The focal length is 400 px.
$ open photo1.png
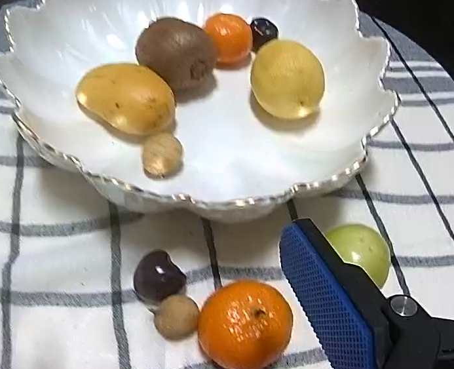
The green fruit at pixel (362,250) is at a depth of 0.206 metres.
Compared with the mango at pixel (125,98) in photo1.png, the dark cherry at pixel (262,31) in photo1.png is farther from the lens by 0.079 metres.
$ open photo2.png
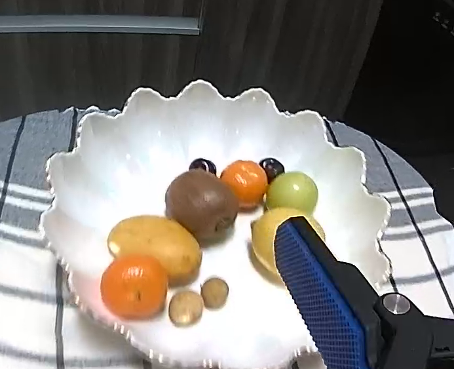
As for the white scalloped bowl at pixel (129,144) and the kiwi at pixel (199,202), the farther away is the white scalloped bowl.
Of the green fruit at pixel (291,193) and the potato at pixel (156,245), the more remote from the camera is the green fruit.
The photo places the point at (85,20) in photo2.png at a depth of 0.708 metres.
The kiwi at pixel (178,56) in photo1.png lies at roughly 0.270 metres from the camera.
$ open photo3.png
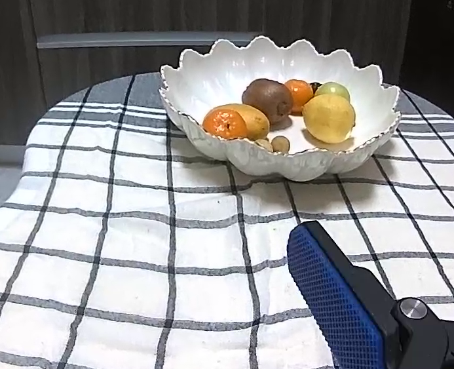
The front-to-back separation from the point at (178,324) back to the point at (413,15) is 0.627 metres.
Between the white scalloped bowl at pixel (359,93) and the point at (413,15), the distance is 0.591 metres.
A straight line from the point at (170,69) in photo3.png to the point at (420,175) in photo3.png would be 0.327 metres long.
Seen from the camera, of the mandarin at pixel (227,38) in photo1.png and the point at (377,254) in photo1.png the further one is the mandarin at pixel (227,38) in photo1.png.
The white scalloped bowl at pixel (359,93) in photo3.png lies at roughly 0.501 metres from the camera.
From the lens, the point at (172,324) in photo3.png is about 0.270 metres away.
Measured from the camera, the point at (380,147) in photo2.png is 0.504 metres away.
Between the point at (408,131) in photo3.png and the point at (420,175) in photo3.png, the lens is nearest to the point at (420,175) in photo3.png.
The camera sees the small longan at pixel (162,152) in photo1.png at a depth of 0.243 metres.
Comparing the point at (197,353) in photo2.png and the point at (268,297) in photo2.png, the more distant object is the point at (268,297) in photo2.png.
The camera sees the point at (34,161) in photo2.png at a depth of 0.378 metres.
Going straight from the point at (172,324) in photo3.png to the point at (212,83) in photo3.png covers 0.344 metres.
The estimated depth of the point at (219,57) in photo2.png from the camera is 0.841 metres.
